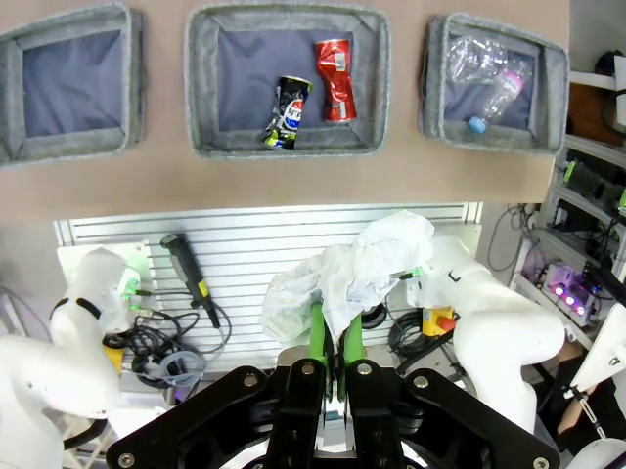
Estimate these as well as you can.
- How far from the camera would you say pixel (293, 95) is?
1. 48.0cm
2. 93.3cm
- 1. 48.0cm
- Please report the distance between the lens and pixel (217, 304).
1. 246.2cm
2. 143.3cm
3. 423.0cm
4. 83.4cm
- 4. 83.4cm
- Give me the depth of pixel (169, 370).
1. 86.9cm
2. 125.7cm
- 1. 86.9cm
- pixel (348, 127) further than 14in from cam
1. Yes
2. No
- 1. Yes
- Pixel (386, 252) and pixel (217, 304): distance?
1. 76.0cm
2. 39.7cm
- 1. 76.0cm
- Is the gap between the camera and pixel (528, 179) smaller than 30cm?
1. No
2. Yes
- 1. No
